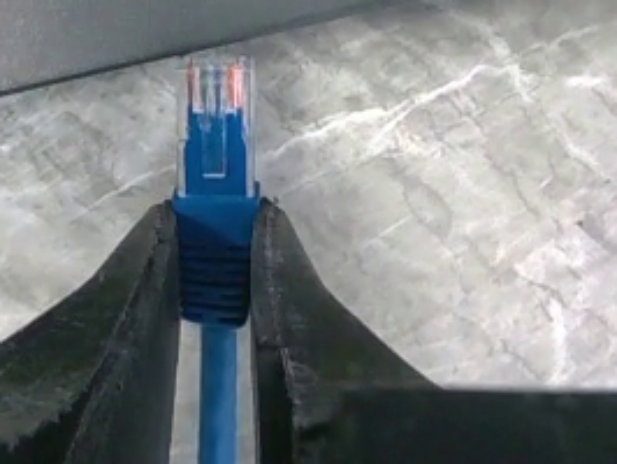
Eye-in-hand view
What's the distance to the spot at pixel (131, 314) from the camera position? -> 98mm
What's the distance to the spot at pixel (1, 24) from the camera position? -> 127mm
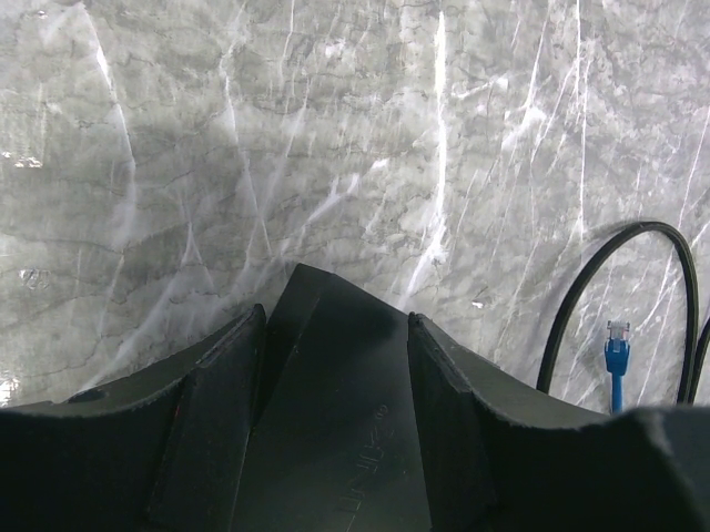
What's the distance to the spot at pixel (516, 416) from the camera position? -> 64mm
What's the distance to the spot at pixel (223, 398) from the camera position? -> 102mm
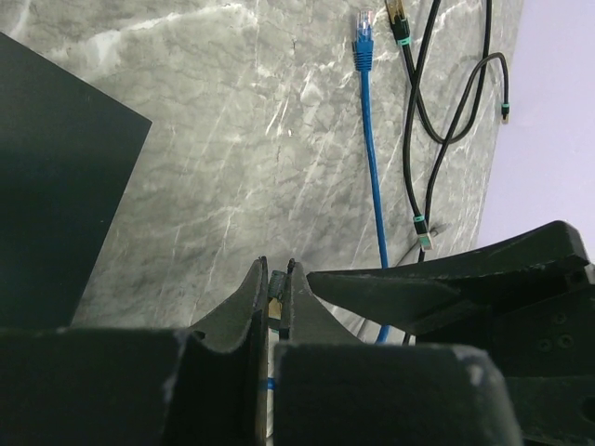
What's the distance to the spot at pixel (57, 52) from the camera position? -> 137mm
What's the distance to the spot at pixel (509, 38) from the camera position? -> 637mm
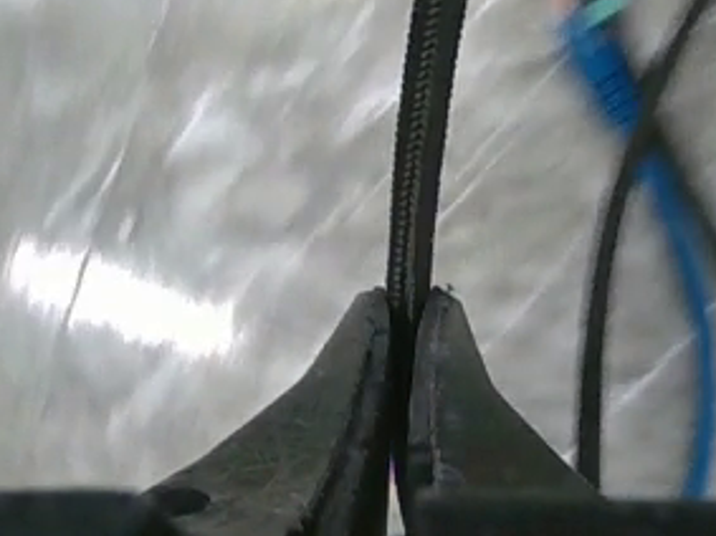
What's the distance to the spot at pixel (72, 79) from the camera position? -> 282mm
What's the distance to the spot at pixel (492, 350) from the camera position? -> 285mm
